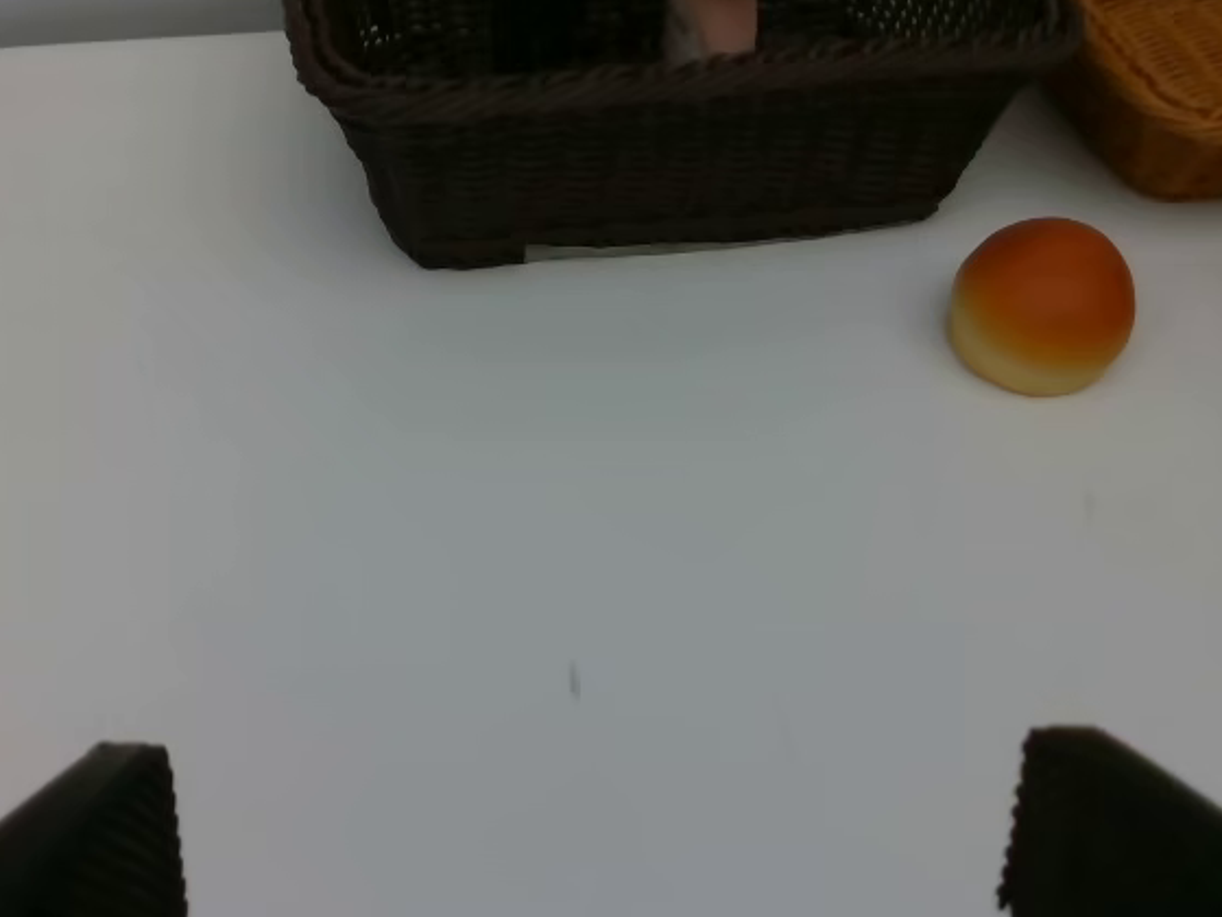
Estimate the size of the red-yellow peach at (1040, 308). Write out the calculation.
Real span ≈ 6.7 cm
Edges: (1040, 219), (1040, 396)
Apparent span = 396 - 219 = 177 px
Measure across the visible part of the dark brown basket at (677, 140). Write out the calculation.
Real span ≈ 26.1 cm
Edges: (315, 97), (1013, 97)
Apparent span = 1013 - 315 = 698 px
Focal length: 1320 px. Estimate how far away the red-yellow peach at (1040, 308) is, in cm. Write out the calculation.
Depth = focal length · real span / apparent span = 1320 · 6.7 / 177 = 50.0 cm
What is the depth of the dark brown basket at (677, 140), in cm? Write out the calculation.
Depth = focal length · real span / apparent span = 1320 · 26.1 / 698 = 49.4 cm
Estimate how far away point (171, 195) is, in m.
0.572
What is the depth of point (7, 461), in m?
0.477
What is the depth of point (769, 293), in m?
0.545
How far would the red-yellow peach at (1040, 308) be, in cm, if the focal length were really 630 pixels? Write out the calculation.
Depth = focal length · real span / apparent span = 630 · 6.7 / 177 = 23.8 cm
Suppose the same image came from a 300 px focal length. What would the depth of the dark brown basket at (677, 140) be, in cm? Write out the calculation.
Depth = focal length · real span / apparent span = 300 · 26.1 / 698 = 11.2 cm
